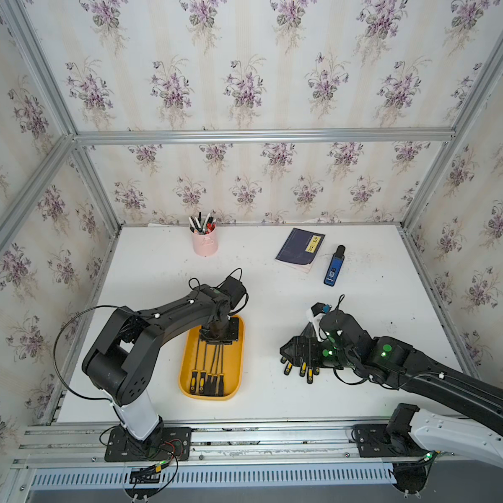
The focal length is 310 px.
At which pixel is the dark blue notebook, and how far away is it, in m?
(299, 251), 1.131 m
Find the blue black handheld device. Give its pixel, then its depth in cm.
(334, 268), 104.0 cm
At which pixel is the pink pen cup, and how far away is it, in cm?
(208, 244), 106.8 cm
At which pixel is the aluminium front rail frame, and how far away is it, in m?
(273, 465), 0.729 m
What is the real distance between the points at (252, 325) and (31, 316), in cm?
60.5
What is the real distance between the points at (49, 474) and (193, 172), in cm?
93.0
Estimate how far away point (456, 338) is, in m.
0.982
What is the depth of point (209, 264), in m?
1.117
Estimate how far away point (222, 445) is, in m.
0.754
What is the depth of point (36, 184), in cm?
77.7
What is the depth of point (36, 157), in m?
0.831
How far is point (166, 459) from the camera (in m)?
0.724
